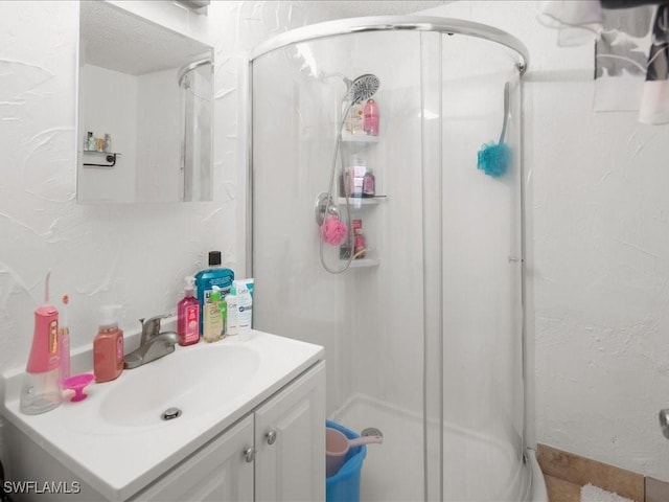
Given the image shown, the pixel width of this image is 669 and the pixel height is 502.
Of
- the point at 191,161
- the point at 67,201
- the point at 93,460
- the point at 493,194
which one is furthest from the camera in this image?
the point at 493,194

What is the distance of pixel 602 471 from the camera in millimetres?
1550

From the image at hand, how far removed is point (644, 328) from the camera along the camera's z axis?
1.46 meters

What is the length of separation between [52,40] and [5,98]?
187 millimetres

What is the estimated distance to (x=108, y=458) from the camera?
0.62 metres

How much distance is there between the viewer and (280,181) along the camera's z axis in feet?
4.62

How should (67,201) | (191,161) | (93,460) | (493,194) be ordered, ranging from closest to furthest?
(93,460) → (67,201) → (191,161) → (493,194)

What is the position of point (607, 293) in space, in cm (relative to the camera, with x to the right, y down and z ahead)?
(113, 18, 151)

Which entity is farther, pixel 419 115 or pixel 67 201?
pixel 419 115

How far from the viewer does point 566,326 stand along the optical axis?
5.26ft

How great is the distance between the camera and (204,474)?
2.27 ft

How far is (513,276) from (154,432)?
4.57 feet

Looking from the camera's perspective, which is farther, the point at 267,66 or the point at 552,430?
the point at 552,430

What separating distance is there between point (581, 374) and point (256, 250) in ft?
4.86

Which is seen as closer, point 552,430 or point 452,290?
point 452,290

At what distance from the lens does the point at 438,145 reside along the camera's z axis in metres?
1.26

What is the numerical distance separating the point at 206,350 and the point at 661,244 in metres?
1.70

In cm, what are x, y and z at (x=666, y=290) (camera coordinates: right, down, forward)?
(129, 15, 142)

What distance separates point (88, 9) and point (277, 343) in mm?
996

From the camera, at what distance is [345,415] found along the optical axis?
135cm

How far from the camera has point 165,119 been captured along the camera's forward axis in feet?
3.60

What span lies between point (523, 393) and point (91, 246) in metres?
1.77

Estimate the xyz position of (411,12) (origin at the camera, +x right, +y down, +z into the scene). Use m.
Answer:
(0.40, -1.23, 1.89)
